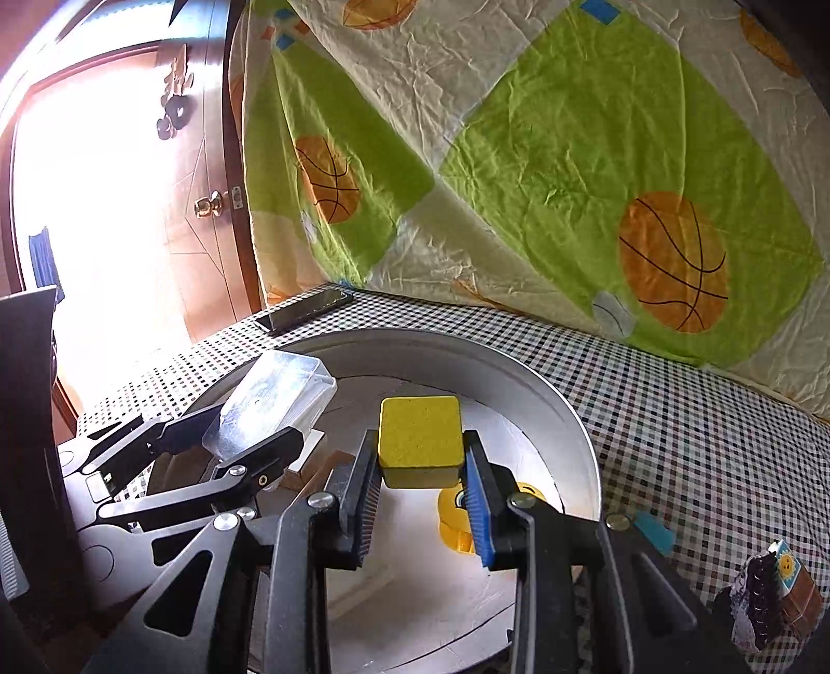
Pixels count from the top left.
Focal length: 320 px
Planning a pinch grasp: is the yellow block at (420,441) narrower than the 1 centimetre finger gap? No.
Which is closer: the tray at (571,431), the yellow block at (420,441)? The yellow block.
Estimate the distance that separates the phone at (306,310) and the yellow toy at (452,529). 41.4 centimetres.
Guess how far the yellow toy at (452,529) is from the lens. 15.3 centimetres.
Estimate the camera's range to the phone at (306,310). 47.8 centimetres.
